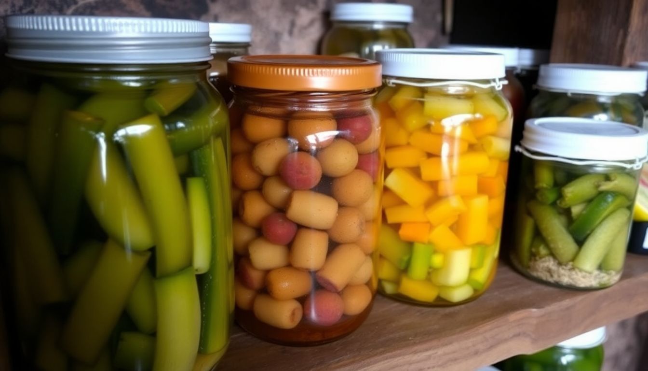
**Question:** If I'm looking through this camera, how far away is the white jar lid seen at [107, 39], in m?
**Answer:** About 0.393m.

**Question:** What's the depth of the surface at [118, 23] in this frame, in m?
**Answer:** About 0.393m.

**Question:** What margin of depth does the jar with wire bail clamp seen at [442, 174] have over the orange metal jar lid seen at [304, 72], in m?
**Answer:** About 0.077m.

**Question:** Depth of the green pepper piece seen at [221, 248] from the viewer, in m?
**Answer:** About 0.453m.

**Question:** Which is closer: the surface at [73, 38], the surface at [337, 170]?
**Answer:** The surface at [73, 38].

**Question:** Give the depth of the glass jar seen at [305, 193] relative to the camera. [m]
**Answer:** About 0.461m.

